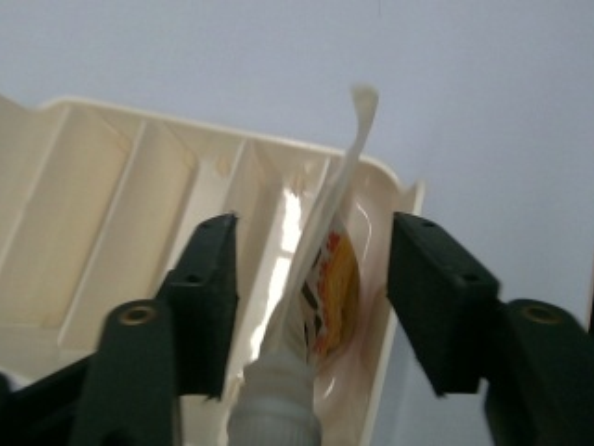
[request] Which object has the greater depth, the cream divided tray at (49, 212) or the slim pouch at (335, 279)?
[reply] The cream divided tray lies farther out.
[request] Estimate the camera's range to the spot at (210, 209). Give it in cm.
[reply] Looks like 25.8 centimetres.
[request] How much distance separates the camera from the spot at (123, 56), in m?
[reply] The spot at (123, 56) sits about 0.300 metres away.
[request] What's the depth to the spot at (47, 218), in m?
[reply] 0.221 metres or so.
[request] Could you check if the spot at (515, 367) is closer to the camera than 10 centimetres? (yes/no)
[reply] Yes.
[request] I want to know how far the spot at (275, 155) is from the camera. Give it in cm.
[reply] Its depth is about 22.5 centimetres.
